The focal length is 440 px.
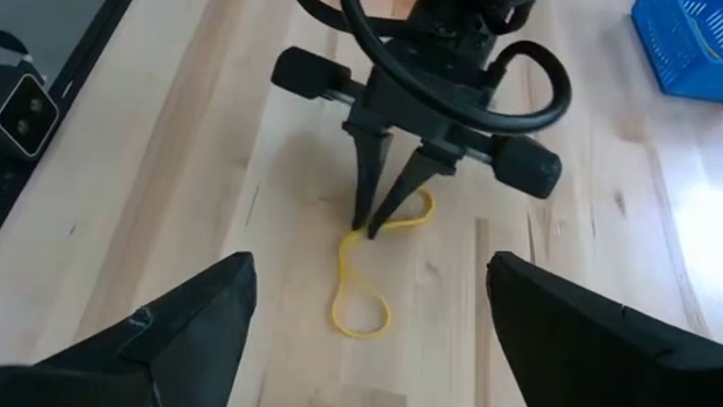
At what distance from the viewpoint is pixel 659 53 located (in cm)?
45.9

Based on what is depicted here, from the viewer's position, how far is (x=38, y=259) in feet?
0.873

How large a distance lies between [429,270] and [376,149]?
0.094 meters

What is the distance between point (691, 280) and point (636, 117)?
160 millimetres

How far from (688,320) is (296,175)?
311 millimetres

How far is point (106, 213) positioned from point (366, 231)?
179 mm

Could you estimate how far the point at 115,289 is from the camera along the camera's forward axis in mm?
268

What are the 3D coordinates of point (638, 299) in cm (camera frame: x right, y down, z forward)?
(20.6, 7.1, 34.0)

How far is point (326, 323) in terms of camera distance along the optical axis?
286 mm

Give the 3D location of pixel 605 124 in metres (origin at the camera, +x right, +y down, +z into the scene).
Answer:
(0.226, -0.074, 0.420)

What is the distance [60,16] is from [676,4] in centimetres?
161.6

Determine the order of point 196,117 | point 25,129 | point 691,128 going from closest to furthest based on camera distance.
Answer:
point 25,129 < point 196,117 < point 691,128

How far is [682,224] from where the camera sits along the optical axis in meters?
0.382

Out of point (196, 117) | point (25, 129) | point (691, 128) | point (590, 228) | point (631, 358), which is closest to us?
point (631, 358)

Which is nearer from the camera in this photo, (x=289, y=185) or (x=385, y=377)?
(x=385, y=377)

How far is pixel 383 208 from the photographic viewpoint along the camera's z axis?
1.028ft

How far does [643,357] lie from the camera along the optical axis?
63 millimetres

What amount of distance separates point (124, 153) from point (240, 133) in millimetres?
85

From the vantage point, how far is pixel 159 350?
0.060m

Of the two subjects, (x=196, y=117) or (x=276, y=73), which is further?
(x=196, y=117)

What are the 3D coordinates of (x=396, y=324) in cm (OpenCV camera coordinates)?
(2.3, 8.0, 29.5)

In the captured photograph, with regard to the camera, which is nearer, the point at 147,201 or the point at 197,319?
the point at 197,319

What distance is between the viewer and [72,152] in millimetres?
303
